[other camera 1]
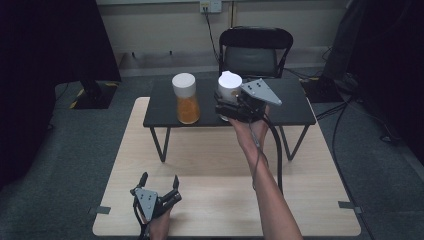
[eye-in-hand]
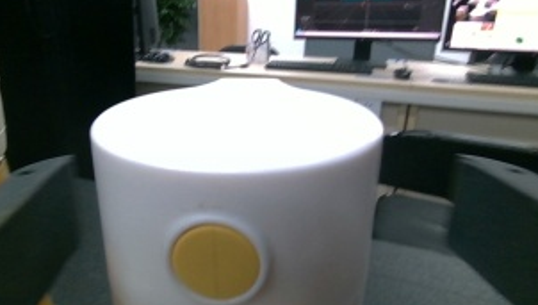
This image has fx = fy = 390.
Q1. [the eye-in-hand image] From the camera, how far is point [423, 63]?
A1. The distance between the camera and point [423, 63] comes out to 5.7 ft.

